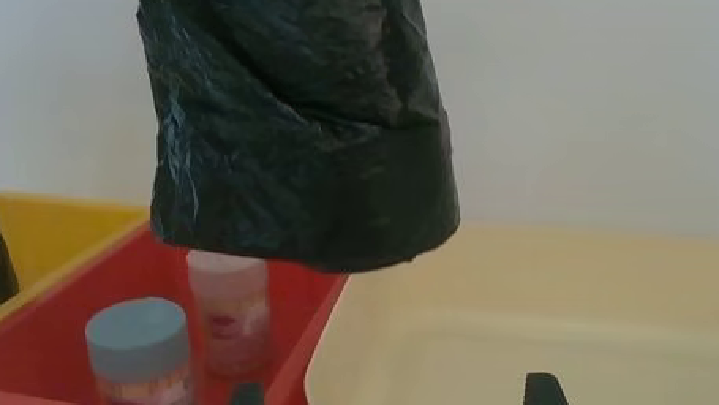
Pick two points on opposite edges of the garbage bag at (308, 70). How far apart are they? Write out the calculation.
Real size ≈ 5.8 cm
Edges: (150, 82), (432, 62)
Size in the image = sqrt((432 - 150)^2 + (82 - 62)^2) = 283 px
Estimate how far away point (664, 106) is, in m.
0.464
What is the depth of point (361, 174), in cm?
11.7
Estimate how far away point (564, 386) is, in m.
0.412
